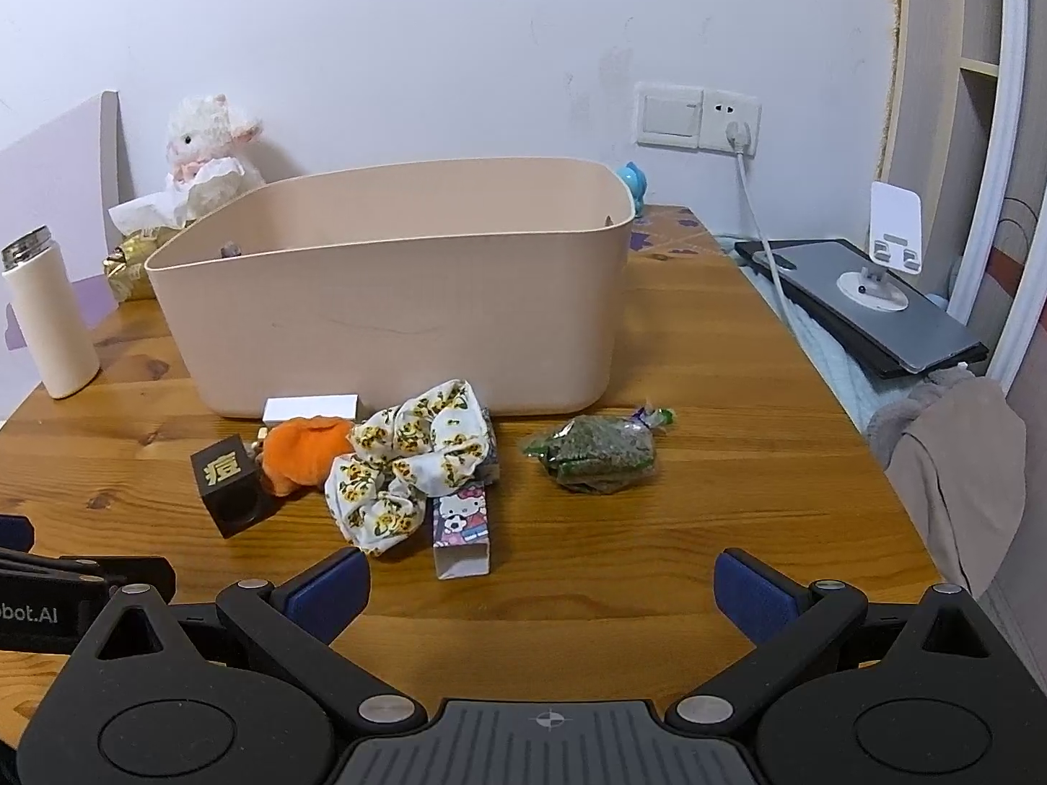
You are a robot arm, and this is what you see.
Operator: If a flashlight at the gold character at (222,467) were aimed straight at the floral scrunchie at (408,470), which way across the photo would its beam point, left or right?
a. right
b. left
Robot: a.
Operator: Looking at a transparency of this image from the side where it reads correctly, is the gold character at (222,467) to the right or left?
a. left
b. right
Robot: a.
